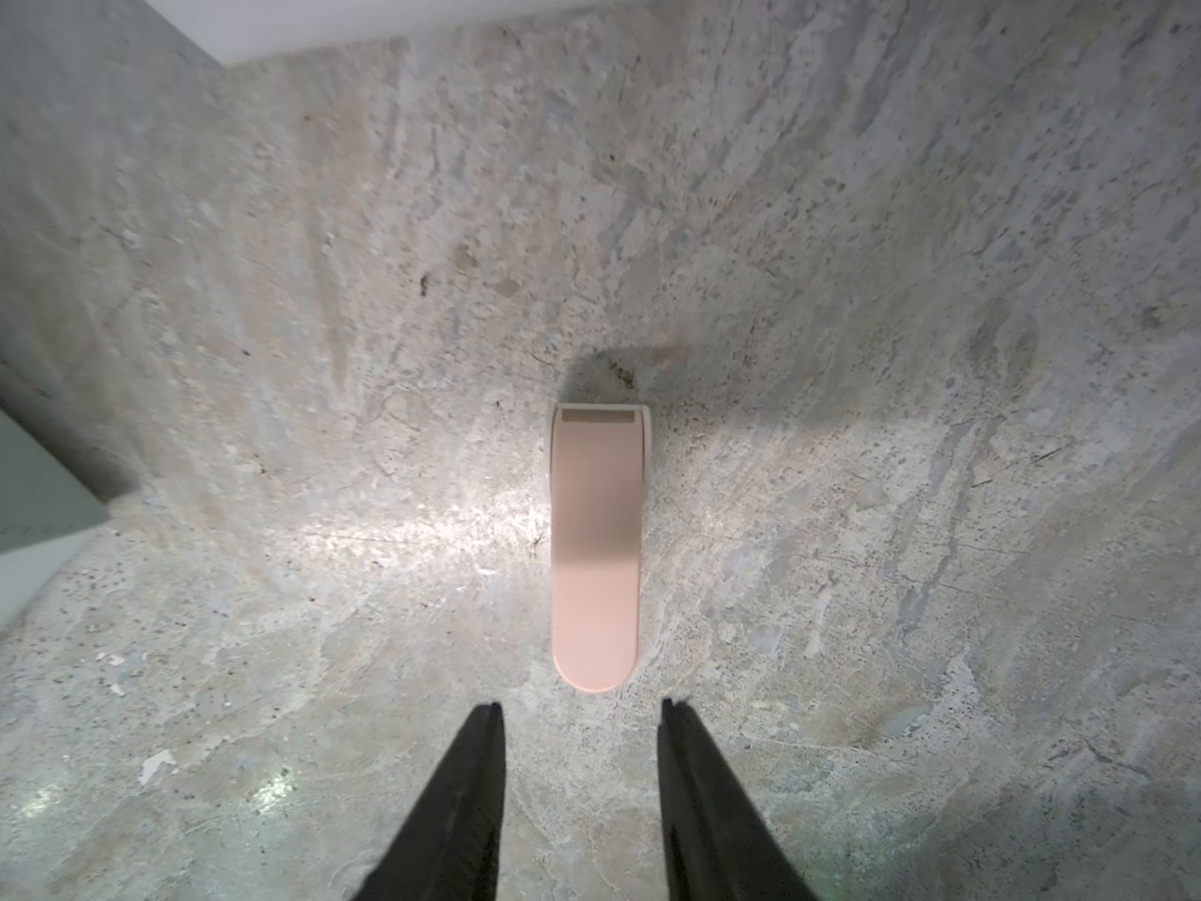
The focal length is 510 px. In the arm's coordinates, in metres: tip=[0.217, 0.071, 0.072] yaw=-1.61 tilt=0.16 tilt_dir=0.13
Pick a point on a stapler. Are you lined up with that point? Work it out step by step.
Stapler: at (595, 546)
Going straight down, the gripper lands at: (578, 622)
Gap right in the image ≈ 0.003 m
Gap up in the image ≈ 0.018 m
Image right, in the arm's axes = (cos(yaw), sin(yaw)) = (cos(-1.61), sin(-1.61)) = (-0.039, -0.999)
Image up, in the arm's axes = (-sin(yaw), cos(yaw)) = (0.999, -0.039)
Move = gap right · image right + gap up · image up = 0.003 · (-0.039, -0.999) + 0.018 · (0.999, -0.039) = (0.018, -0.004) m
New position = tip + move = (0.217, 0.071) + (0.018, -0.004) = (0.235, 0.067) m
Distance to move = √(0.018² + (-0.004)²) = 0.018 m
Lined up (within 0.02 m)? 0.018 < 0.02, so yes
